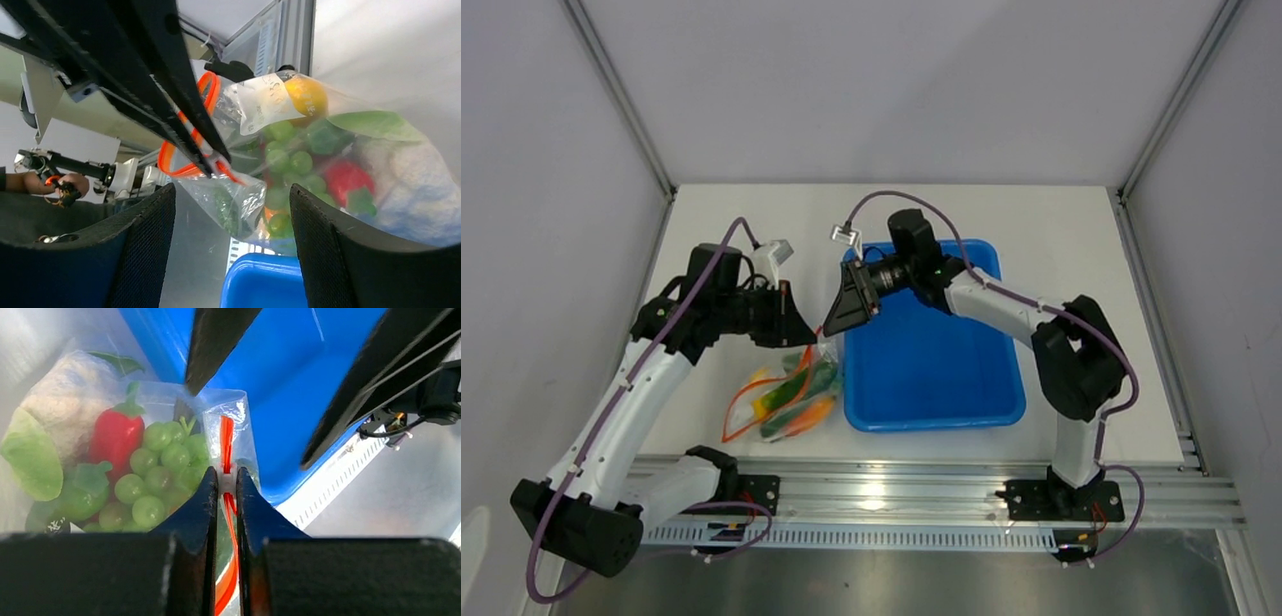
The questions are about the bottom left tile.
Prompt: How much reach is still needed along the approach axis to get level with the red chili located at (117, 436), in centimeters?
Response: Counting only the direction the gripper points, the red chili located at (117, 436) is ahead of the jaw tips by 5.8 centimeters.

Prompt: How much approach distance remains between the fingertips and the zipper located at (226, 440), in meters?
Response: The forward offset of the zipper located at (226, 440) from the gripper's fingertips along the approach axis is 0.009 meters.

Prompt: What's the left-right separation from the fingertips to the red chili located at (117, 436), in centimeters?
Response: The left/right displacement of the red chili located at (117, 436) relative to the tool tip is 7.3 centimeters left.

